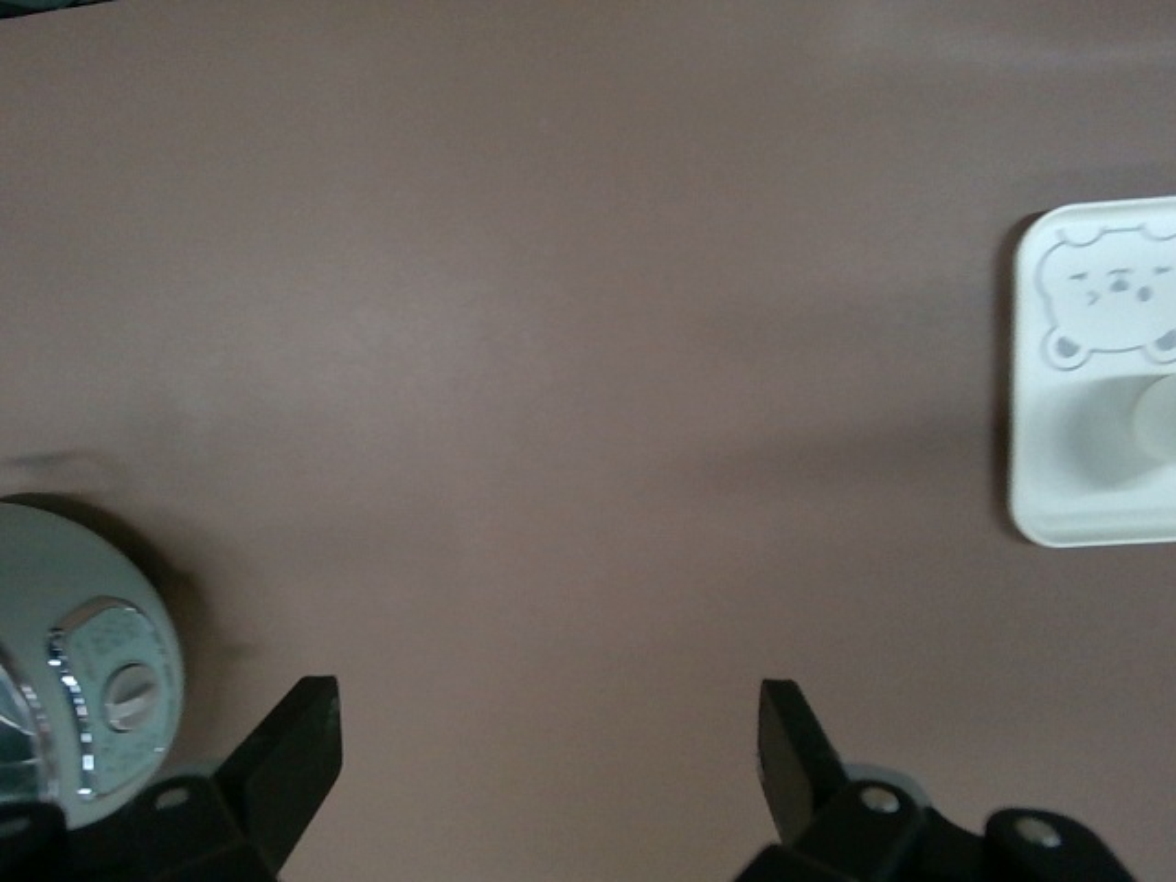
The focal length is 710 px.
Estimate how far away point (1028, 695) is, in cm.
50.1
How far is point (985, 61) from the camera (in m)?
0.440
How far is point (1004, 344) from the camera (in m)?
0.466
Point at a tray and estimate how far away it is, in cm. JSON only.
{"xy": [1088, 500], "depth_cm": 47.4}
